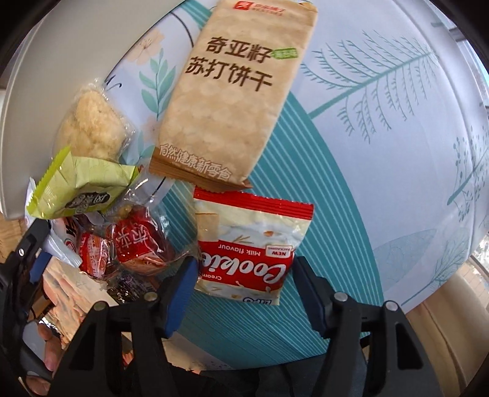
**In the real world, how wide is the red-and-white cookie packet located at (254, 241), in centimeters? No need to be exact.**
It measures about 6 centimeters.

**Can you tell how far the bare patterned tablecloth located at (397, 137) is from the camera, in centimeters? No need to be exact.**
The bare patterned tablecloth located at (397, 137) sits about 8 centimeters away.

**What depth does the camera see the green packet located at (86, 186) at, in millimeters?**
Its depth is about 68 millimeters.

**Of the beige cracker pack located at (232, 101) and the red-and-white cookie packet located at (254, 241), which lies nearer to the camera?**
The beige cracker pack, it seems.

